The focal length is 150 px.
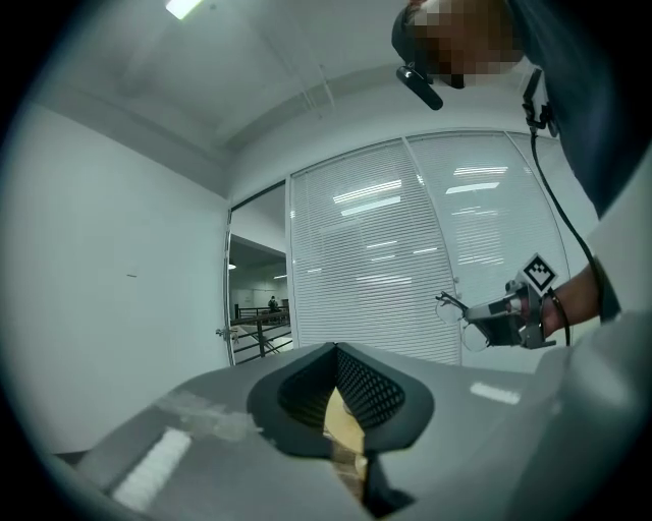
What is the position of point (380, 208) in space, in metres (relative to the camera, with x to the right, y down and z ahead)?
(0.364, -0.383, 1.017)

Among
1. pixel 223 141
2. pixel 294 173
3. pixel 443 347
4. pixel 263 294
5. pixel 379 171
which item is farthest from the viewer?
pixel 263 294

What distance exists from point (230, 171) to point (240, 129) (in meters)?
0.60

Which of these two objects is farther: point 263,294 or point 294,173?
point 263,294

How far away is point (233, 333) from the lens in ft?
2.72

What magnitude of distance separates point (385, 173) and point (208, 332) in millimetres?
2147

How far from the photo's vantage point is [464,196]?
2.637 feet

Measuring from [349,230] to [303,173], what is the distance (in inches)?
30.22

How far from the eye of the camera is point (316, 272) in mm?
1108

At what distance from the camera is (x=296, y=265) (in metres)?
1.17

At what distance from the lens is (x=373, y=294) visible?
94.9cm

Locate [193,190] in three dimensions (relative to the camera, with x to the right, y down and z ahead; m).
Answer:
(-1.458, -0.773, 1.246)

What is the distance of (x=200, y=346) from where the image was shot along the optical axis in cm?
110.7

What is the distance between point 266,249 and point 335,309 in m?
1.98

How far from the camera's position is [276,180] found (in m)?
1.39

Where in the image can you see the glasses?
(448, 306)

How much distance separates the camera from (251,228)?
219.8 centimetres

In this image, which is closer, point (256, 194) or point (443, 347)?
point (443, 347)
